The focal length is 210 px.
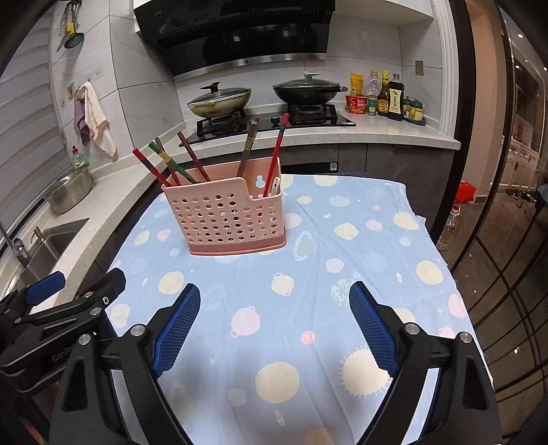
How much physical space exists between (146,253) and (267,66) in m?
1.178

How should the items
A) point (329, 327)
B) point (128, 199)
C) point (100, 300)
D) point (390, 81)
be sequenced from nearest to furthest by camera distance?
1. point (100, 300)
2. point (329, 327)
3. point (128, 199)
4. point (390, 81)

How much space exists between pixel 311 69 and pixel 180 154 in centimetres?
90.8

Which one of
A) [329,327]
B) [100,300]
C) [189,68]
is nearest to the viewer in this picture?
[100,300]

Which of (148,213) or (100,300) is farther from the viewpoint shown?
(148,213)

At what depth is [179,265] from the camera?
0.364 meters

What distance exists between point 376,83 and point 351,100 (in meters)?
0.243

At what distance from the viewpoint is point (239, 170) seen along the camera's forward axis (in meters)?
0.322

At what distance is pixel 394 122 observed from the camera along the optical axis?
85.4cm

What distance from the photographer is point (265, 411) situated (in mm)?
175

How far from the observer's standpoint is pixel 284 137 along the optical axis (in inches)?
27.87

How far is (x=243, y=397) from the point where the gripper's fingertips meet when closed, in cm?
17.5

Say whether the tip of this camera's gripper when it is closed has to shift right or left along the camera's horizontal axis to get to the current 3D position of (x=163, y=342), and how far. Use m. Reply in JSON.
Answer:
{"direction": "left", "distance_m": 0.044}

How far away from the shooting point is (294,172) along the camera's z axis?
0.813 m

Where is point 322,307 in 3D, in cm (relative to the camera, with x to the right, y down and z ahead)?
(6.6, 10.7, 27.7)

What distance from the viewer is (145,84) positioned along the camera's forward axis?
70.0 centimetres

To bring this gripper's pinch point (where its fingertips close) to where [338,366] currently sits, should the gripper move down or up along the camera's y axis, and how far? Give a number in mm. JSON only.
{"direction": "down", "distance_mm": 127}

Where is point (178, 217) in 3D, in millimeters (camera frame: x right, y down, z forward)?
(-162, -22, 330)

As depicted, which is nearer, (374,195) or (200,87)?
(374,195)

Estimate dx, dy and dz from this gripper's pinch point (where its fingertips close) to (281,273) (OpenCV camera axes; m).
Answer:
(0.008, 0.032, 0.202)

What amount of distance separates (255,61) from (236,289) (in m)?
1.183

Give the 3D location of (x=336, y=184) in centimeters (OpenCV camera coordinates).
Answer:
(15.3, -11.5, 51.2)

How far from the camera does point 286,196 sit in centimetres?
50.1

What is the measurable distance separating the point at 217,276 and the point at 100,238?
347mm

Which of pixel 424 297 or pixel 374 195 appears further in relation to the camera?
pixel 374 195

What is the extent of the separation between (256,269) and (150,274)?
20.8 centimetres

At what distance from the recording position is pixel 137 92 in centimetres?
65.1
